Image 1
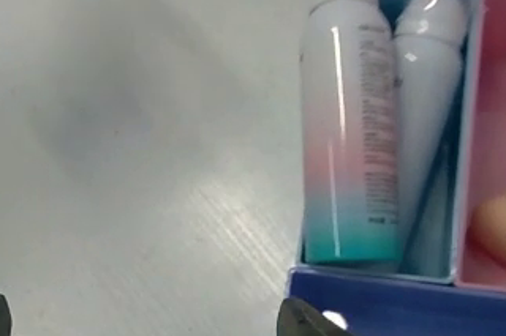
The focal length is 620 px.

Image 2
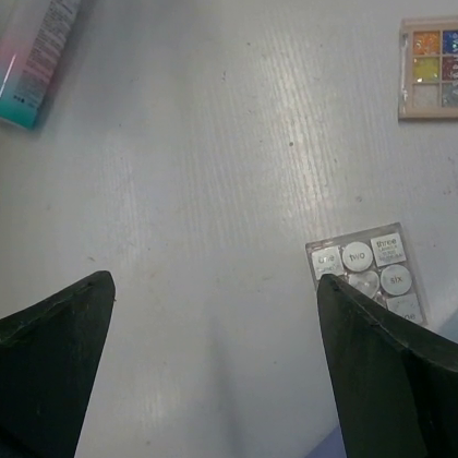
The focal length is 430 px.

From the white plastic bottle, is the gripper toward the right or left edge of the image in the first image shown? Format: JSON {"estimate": "left"}
